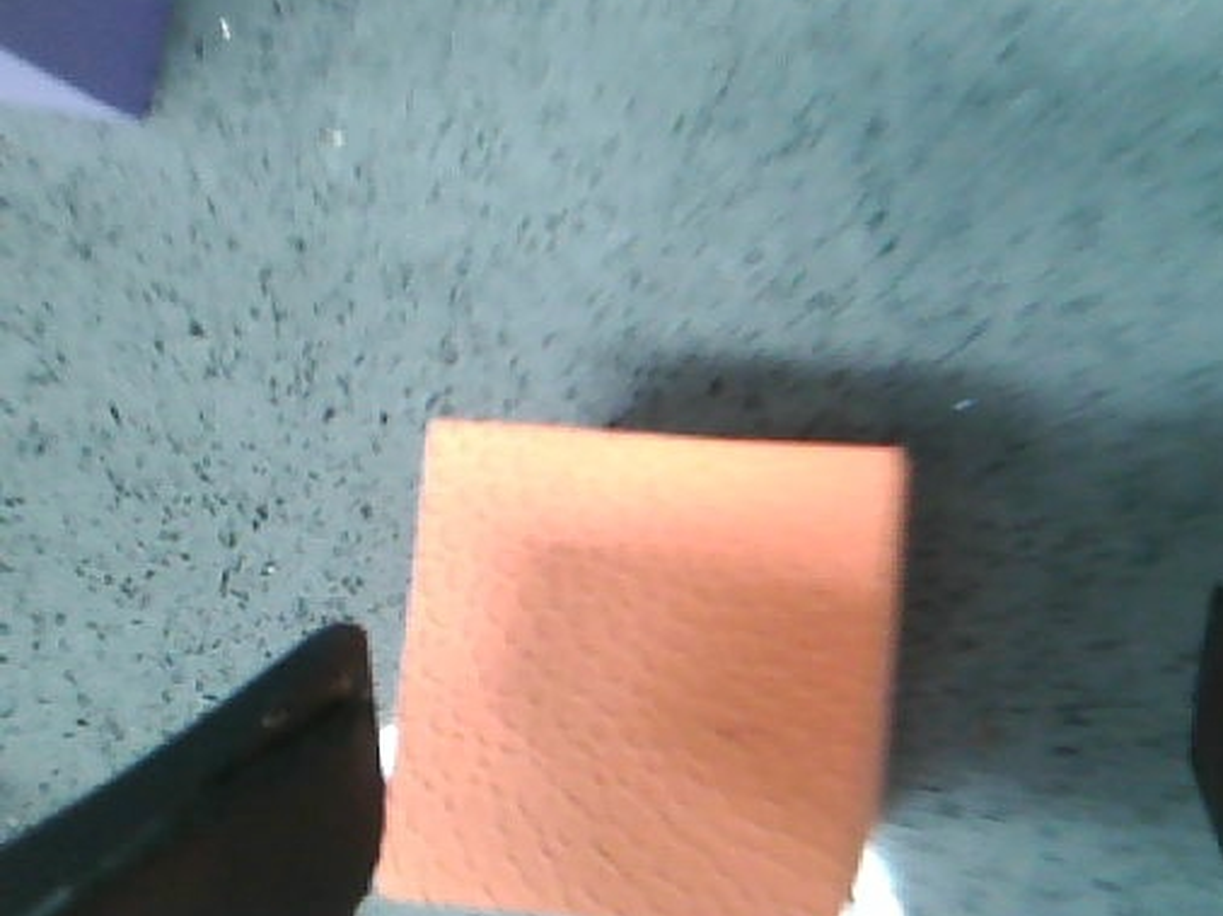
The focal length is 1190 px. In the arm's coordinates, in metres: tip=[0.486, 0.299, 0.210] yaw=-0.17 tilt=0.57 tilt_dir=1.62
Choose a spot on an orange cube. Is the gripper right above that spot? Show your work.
Orange cube: pixel (641, 675)
Going straight down, the gripper lands at: (825, 681)
Offset right in the image: about -0.021 m
Offset up in the image: about 0.000 m
Image right, in the arm's axes = (cos(yaw), sin(yaw)) = (cos(-0.17), sin(-0.17)) = (0.986, -0.169)
Image up, in the arm's axes = (-sin(yaw), cos(yaw)) = (0.169, 0.986)
Move = offset right * image right + offset up * image up = -0.021 * (0.986, -0.169) + 0.000 * (0.169, 0.986) = (-0.021, 0.004) m
New position = tip + move = (0.486, 0.299) + (-0.021, 0.004) = (0.465, 0.303) m
Distance to move = sqrt((-0.021)^2 + 0.004^2) = 0.021 m
Lined up (within 0.02 m)? 0.021 >= 0.02, so no
